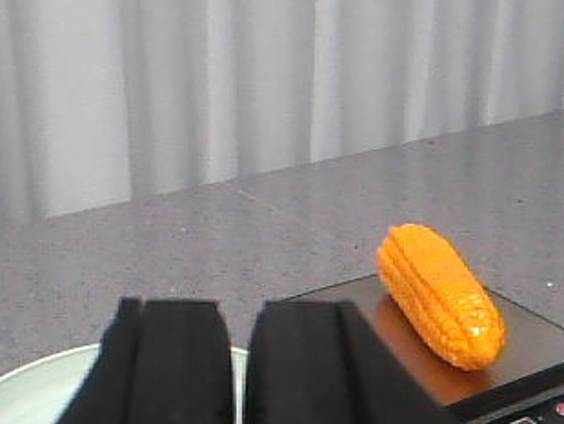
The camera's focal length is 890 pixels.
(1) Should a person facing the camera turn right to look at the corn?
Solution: No.
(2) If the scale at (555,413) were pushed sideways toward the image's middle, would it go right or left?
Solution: Left.
